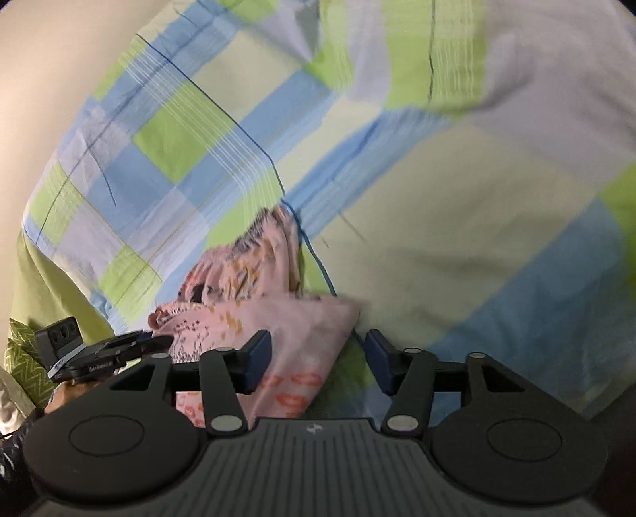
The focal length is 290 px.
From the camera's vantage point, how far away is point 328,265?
8.84 inches

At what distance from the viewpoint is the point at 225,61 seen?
0.483 metres

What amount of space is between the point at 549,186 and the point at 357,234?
5.74 inches

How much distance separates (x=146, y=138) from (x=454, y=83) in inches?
23.13

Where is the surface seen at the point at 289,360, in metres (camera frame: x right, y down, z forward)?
(-0.015, 0.055, 0.175)

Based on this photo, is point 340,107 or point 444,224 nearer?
point 444,224

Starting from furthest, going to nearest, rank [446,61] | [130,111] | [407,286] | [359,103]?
[130,111] > [359,103] > [446,61] > [407,286]

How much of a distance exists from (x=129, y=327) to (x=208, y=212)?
0.368 meters

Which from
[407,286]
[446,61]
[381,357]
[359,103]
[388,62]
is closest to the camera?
[381,357]

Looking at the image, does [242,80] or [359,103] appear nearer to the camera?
[359,103]

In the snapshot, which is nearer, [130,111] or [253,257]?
[253,257]

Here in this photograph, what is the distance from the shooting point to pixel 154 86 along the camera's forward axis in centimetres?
48.1

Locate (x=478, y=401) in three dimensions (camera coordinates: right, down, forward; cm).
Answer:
(4.0, 3.2, 6.0)

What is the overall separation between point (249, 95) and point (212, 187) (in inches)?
8.22

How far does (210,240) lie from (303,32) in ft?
1.500

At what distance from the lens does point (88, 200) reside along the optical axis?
1.733 feet

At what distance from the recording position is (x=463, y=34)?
179 millimetres

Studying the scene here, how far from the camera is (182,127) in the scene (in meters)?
0.530

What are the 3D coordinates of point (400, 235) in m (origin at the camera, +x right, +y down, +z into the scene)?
(0.059, -0.024, 0.198)

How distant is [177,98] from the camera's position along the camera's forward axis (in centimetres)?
50.3

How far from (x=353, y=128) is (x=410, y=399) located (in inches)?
14.52

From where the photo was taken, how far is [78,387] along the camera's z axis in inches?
9.56

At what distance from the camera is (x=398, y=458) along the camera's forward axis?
1.82 inches
